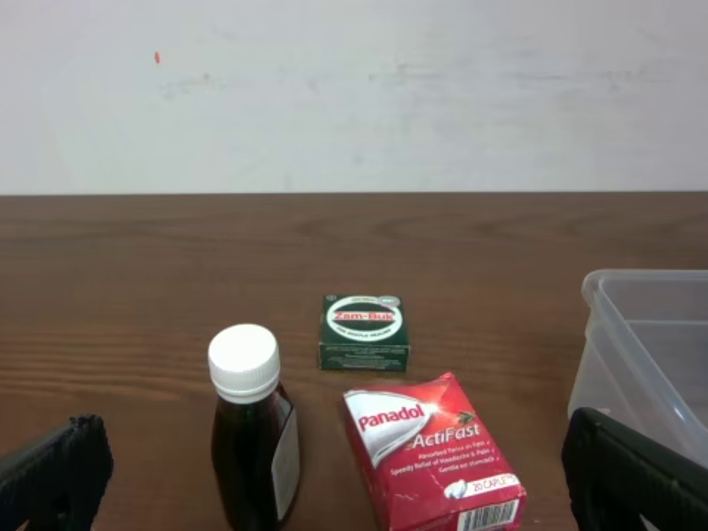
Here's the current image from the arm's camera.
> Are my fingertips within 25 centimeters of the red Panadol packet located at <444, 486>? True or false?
true
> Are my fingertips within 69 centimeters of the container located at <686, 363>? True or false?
true
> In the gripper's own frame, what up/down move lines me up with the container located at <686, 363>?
down 10.2 centimeters
